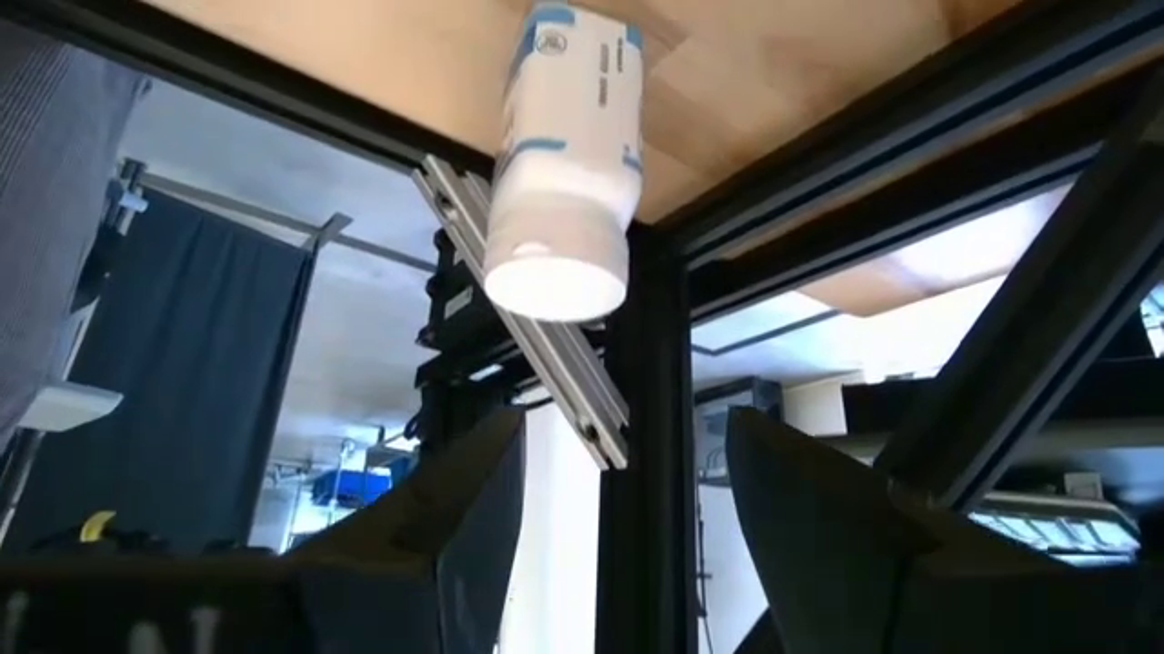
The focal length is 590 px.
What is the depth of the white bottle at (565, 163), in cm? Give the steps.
Real span ≈ 3.8 cm
Endpoints: (499, 154), (640, 174)
Span in pixels = √((640 - 499)² + (174 - 154)²) = 142 px
Distance = focal length · real span / span in pixels = 590 · 3.8 / 142 = 15.8 cm
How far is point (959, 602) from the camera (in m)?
0.051
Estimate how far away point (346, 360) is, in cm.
255.5
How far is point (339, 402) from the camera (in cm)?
296.1
